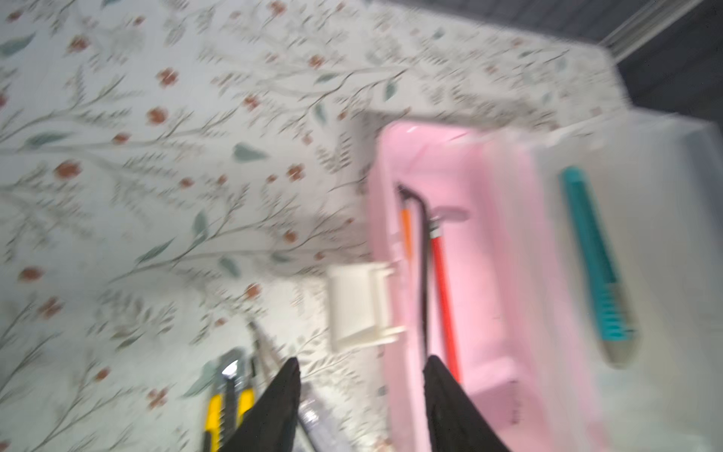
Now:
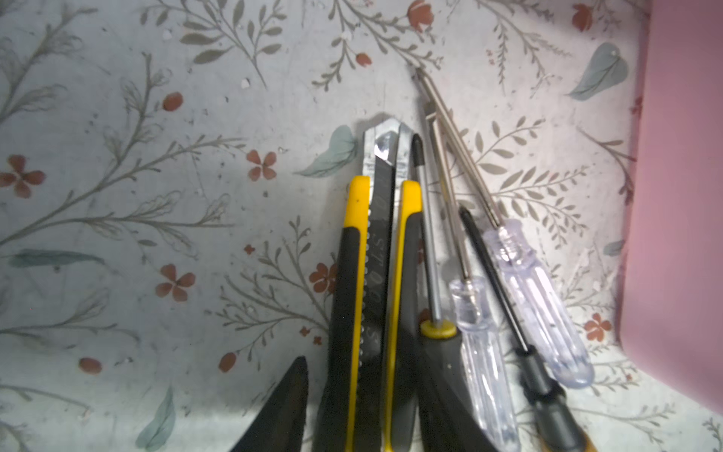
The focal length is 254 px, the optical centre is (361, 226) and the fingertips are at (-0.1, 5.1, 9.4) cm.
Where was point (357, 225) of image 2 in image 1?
[211, 427]
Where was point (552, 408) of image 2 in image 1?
out of view
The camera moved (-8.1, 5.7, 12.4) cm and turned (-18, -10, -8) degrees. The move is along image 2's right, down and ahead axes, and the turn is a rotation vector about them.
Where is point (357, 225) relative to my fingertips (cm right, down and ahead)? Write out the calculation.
In image 1: (211, 427)
Lens distortion: small
With the camera's turn undone = (211, 427) rotated by (18, 10, 8) degrees = (267, 297)
Shift in x = 267 - 357 = -90 px
Pixels from centre = 267 - 361 = -94 px
Depth = (focal length * move right - pixels from centre * move ahead) / shift = (254 * (-8.1) - (-94) * 12.4) / (-90) = (-2057.4 - (-1165.6)) / (-90) = -891.8 / (-90) = 9.9 cm
Right of the camera = (x - centre x) * depth / focal length = (357 - 361) * 9.9 / 254 = -0.2 cm
Down from the camera = (y - centre y) * depth / focal length = (225 - 226) * 9.9 / 254 = 0.0 cm
Offset = (right, down, depth) - fingertips = (-0.2, 0.0, 9.9) - (-0.1, 5.1, 9.4) = (-0.1, -5.1, 0.5) cm
Between the fingers? no
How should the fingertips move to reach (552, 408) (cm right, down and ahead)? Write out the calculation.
In image 1: out of view, so can't triangulate
Depth by eye: about 10.9 cm
Right of the camera: about 8.2 cm
Down from the camera: about 7.4 cm
Offset = (right, down, depth) - fingertips = (8.2, 7.4, 10.9) - (-0.1, 5.1, 9.4) = (8.3, 2.3, 1.5) cm
Between the fingers? no
